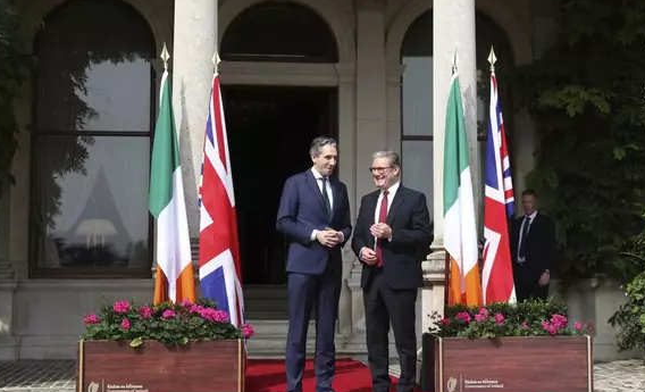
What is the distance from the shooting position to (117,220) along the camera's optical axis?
44.4 ft

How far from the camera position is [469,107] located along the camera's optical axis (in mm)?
9812

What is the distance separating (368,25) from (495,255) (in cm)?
534

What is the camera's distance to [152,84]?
13595 mm

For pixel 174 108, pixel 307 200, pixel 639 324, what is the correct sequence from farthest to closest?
1. pixel 639 324
2. pixel 174 108
3. pixel 307 200

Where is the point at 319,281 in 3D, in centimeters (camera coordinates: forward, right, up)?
(805, -2, -70)

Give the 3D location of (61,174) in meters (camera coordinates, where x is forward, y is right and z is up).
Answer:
(13.44, -3.57, 0.30)

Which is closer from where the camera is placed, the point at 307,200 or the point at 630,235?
the point at 307,200

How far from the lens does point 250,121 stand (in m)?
15.5

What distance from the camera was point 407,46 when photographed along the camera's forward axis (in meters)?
14.0

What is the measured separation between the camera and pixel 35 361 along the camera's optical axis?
40.7 ft

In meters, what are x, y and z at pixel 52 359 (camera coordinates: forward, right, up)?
(12.70, -3.49, -2.11)

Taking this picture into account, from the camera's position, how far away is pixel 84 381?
320 inches

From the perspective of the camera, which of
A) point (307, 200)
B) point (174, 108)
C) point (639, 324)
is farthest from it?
point (639, 324)

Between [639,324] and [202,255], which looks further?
[639,324]

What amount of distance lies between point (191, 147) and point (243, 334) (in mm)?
1985

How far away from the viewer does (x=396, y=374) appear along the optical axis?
10.6 m

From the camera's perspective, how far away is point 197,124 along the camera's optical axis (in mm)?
9481

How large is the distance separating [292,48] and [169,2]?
181cm

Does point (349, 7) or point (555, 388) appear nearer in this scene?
point (555, 388)

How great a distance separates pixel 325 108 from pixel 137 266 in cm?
345

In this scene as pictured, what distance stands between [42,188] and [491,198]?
6.66m

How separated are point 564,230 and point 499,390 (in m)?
4.97
